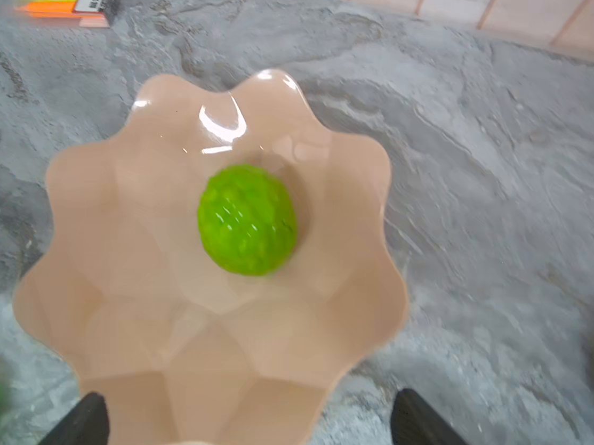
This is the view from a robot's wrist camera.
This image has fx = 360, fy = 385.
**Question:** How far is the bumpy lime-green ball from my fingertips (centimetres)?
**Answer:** 14.6

